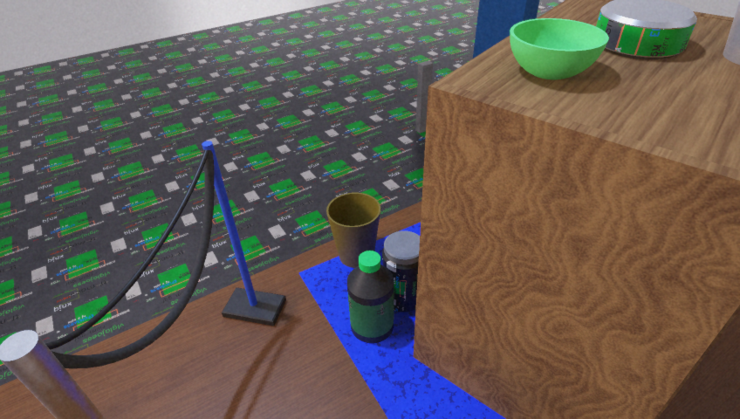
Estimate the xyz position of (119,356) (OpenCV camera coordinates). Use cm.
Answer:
(-24.1, 14.2, 44.8)

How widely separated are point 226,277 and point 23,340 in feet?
5.81

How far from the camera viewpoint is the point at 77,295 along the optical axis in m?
2.01

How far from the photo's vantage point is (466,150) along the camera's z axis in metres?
0.42

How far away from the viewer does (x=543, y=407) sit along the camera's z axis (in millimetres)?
547

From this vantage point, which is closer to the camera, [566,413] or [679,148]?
[679,148]

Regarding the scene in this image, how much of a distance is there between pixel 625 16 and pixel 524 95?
14.6 centimetres

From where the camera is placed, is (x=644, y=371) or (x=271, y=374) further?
(x=271, y=374)

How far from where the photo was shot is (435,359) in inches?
25.48

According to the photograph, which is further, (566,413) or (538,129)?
(566,413)

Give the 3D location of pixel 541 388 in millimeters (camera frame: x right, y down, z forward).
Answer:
(196, 205, 532)

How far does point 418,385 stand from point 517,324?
0.703ft

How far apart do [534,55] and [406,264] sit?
36.6 cm

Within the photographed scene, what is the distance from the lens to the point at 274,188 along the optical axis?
8.415ft

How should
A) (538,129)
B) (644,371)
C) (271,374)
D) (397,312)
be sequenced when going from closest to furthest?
(538,129), (644,371), (271,374), (397,312)

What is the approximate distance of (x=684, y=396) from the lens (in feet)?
2.06

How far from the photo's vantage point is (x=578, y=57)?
382 millimetres

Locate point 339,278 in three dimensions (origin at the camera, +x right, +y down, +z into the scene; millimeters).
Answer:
(-54, 119, 809)

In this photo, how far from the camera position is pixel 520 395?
56.4 centimetres

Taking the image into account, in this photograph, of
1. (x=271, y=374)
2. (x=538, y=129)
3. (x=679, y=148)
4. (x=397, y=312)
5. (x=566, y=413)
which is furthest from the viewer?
(x=397, y=312)

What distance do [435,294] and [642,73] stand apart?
0.32 meters

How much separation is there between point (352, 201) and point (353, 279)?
0.673 feet

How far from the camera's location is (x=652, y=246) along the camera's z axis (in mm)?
357
